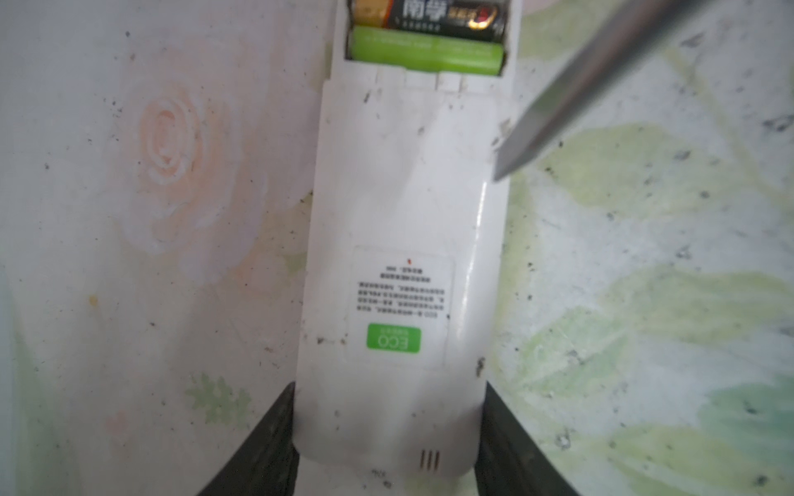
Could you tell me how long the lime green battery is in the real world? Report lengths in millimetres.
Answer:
Around 42 mm long.
